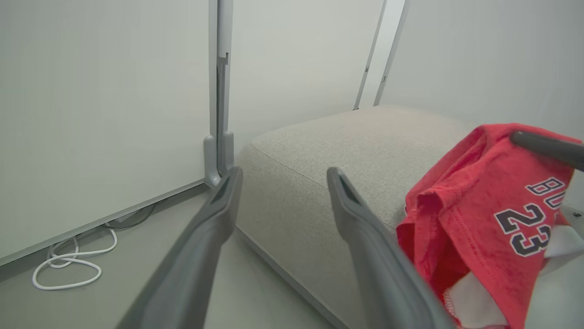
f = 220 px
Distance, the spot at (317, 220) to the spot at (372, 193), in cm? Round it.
10 centimeters
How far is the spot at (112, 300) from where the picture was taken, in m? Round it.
0.48 meters
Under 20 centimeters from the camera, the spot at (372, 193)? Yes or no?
no
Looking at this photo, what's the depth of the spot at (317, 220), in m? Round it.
0.39 meters
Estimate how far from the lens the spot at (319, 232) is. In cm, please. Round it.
39 centimeters
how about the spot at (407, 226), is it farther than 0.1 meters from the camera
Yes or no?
yes
